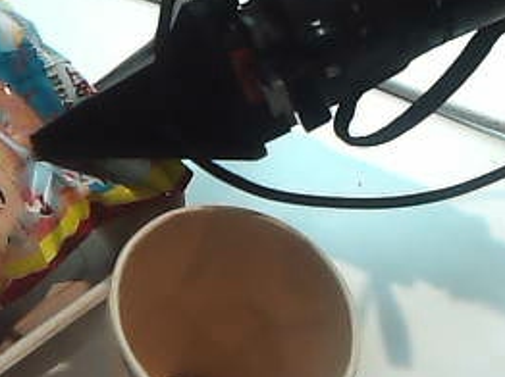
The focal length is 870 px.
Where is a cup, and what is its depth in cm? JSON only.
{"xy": [232, 320], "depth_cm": 30.6}
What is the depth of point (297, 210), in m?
0.422
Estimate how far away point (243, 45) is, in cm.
29.7
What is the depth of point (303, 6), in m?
0.299
